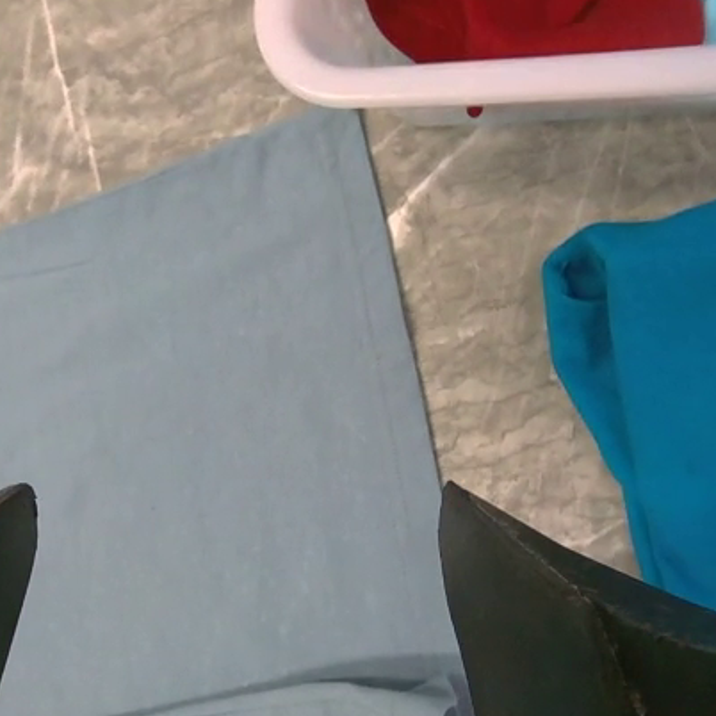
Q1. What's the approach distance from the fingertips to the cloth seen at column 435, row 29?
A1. Along where the gripper points, the separation between its tips and the cloth seen at column 435, row 29 is 20.9 cm.

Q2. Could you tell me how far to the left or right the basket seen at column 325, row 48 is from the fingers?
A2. Seen from the wrist camera, the basket seen at column 325, row 48 is offset from the fingertips by 2.8 cm to the right.

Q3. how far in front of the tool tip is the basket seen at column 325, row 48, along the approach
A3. Projected onto the approach axis, the distance from the fingertips to the basket seen at column 325, row 48 comes to 18.1 cm.

